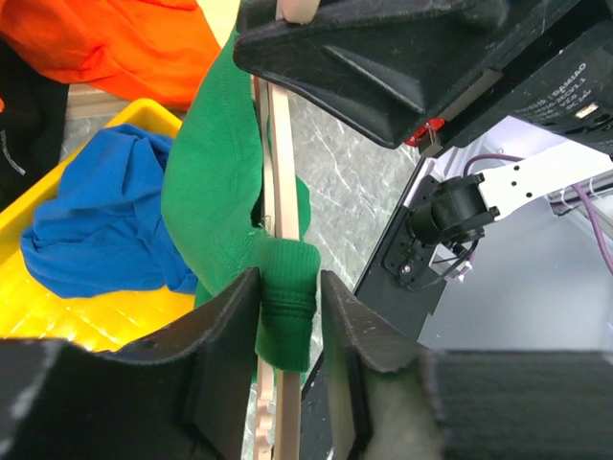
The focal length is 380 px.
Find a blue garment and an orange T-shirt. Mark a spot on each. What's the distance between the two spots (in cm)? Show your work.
Blue garment: pixel (97, 240), depth ≈ 41.2 cm
Orange T-shirt: pixel (132, 48), depth ≈ 50.3 cm
Difference in the image plane ≈ 25.8 cm
Depth difference = 50.3 - 41.2 = 9.1 cm
Straight-line distance = sqrt(difference in the image plane^2 + depth difference^2) = sqrt(25.8^2 + 9.1^2) = 27.4 cm
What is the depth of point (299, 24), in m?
0.13
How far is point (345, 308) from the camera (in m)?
0.10
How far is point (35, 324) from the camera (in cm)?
39.4
